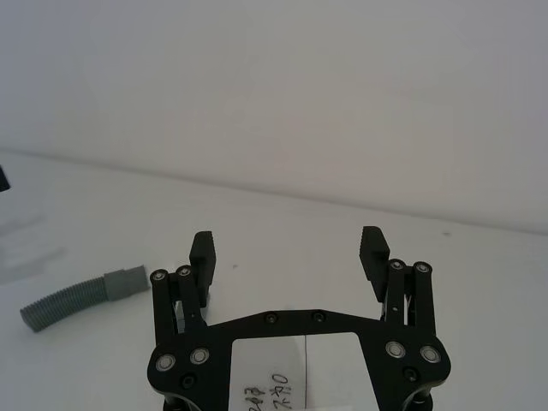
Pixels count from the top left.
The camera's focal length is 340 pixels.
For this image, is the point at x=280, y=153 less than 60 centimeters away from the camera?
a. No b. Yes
b
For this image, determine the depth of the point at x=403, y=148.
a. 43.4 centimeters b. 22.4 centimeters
a
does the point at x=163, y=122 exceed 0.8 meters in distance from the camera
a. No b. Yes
a
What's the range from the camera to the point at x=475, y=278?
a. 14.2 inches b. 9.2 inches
a
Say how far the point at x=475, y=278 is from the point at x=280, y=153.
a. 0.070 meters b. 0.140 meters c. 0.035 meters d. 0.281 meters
d
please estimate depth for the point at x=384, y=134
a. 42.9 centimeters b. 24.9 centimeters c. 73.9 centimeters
a
